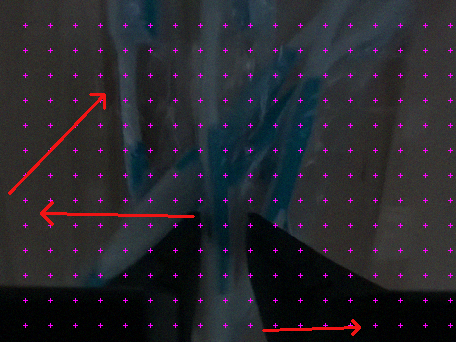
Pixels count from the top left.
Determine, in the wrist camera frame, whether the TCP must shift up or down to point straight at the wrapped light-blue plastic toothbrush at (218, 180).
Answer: up
